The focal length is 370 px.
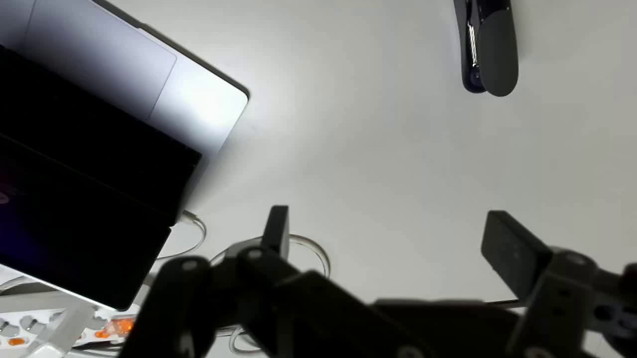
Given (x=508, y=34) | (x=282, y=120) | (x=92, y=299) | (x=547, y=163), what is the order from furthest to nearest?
(x=547, y=163)
(x=282, y=120)
(x=508, y=34)
(x=92, y=299)

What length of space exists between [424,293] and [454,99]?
303 mm

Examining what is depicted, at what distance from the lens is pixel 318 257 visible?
1.714 feet

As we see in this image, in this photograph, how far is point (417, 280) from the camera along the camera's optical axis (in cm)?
54.9

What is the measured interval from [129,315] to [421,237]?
0.421 meters

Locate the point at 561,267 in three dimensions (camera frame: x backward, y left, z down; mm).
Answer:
(-112, -73, 26)

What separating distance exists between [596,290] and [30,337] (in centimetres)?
68.0

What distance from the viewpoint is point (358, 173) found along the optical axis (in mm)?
461

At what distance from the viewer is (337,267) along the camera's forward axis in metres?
0.534

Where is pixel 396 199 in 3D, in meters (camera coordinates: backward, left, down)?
(-0.481, -0.100, 0.024)

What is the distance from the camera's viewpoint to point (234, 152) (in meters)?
0.442

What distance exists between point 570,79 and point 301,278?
1.487 ft

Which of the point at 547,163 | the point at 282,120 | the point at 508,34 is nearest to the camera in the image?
the point at 508,34

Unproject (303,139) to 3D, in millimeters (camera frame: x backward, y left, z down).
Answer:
(-437, 21, -50)

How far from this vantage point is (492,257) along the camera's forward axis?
153 millimetres

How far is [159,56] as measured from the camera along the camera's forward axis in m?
0.385

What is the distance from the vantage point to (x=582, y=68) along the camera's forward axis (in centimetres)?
41.0

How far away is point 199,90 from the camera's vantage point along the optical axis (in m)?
0.402

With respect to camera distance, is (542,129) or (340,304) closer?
(340,304)

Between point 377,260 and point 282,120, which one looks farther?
point 377,260

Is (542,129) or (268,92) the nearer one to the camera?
(268,92)

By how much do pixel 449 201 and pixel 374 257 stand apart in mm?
132

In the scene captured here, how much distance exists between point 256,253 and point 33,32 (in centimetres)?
41.1
